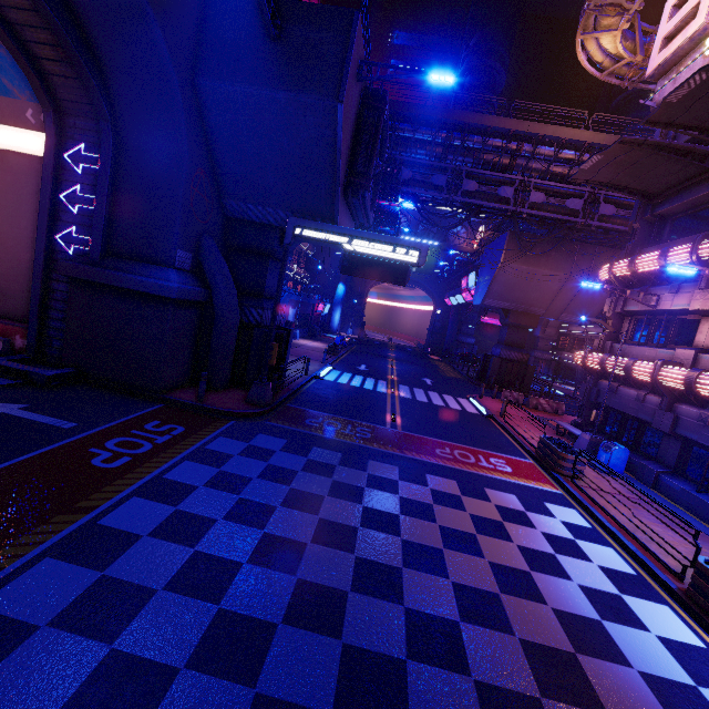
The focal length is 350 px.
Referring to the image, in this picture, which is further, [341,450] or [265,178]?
[265,178]

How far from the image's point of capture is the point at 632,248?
58.1ft

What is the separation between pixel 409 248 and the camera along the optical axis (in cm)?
1294

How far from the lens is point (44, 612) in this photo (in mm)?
4523

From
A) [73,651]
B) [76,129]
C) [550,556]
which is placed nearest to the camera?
[73,651]

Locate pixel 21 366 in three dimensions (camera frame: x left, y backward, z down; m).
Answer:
(11.21, -11.94, 0.39)

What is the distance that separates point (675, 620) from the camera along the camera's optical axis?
680cm

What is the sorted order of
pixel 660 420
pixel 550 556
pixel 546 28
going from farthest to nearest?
pixel 546 28, pixel 660 420, pixel 550 556

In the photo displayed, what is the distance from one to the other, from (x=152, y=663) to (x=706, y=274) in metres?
15.8

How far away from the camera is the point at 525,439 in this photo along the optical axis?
16.8 meters

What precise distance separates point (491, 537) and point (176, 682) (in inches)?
267

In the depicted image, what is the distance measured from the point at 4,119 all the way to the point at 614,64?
113 ft

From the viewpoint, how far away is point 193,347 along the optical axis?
1435 centimetres

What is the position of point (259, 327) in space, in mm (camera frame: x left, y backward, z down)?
(4256, -15930, -1220)

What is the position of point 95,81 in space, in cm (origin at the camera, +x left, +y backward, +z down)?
(807, -1106, -852)

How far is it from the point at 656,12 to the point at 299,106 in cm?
7943

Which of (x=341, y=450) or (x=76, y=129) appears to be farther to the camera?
(x=76, y=129)

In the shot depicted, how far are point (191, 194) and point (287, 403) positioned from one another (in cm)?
886

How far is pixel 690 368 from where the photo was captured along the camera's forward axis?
1301 cm

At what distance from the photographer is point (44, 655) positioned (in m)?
4.05

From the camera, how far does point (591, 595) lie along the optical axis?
7027 millimetres

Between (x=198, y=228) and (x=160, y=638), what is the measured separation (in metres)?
13.0
